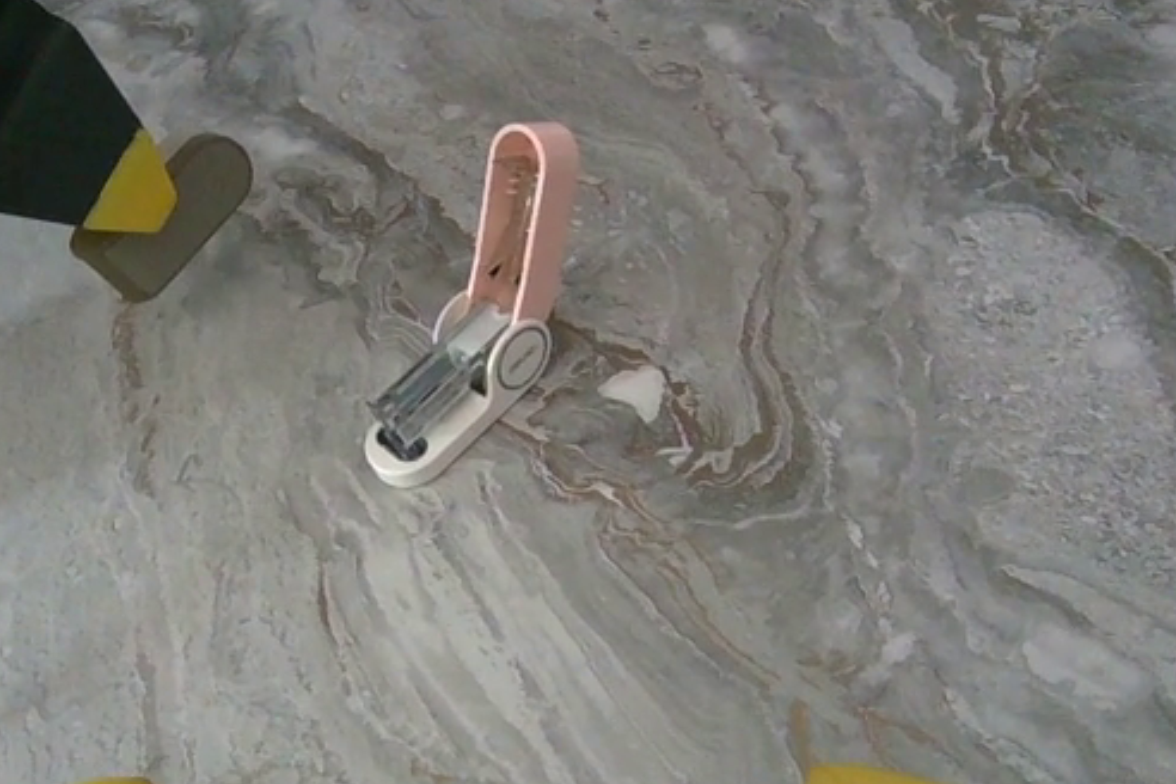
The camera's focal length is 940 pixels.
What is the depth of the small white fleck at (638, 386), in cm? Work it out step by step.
Real size: about 1.8 cm
Endpoints: (616, 373), (665, 403)
Size in the image = sqrt((665 - 616)^2 + (403 - 373)^2) = 57 px
Distance from the camera = focal length * real size / size in the image = 940 * 1.8 / 57 = 29.7 cm
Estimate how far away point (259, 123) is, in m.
0.433
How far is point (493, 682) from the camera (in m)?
0.241
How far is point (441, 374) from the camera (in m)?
0.281
